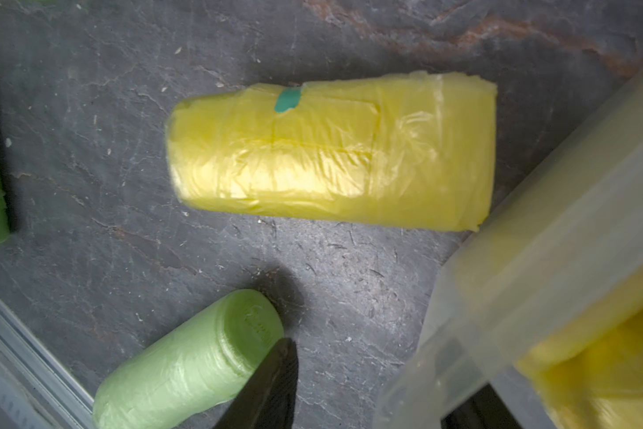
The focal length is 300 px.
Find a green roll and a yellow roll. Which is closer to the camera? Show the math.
Green roll: pixel (192, 371), depth ≈ 16.4 cm
Yellow roll: pixel (377, 150), depth ≈ 10.8 cm
Compare the depths: 10.8 < 16.4
Answer: yellow roll
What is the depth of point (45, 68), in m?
0.211
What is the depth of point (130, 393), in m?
0.184
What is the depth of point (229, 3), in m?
0.164
